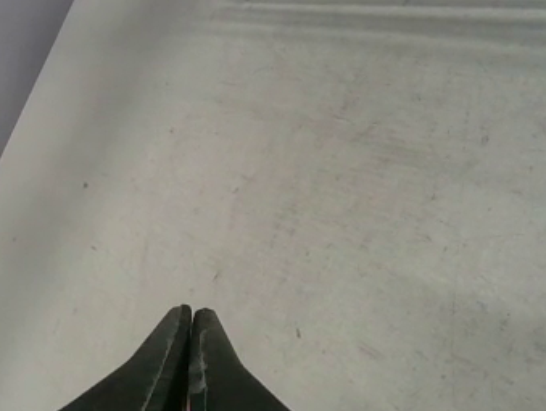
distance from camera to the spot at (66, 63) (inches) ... 24.2
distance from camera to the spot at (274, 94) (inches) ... 13.0
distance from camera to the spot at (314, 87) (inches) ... 12.1
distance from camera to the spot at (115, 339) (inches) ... 13.8
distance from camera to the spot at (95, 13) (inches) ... 23.7
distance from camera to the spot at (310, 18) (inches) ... 13.1
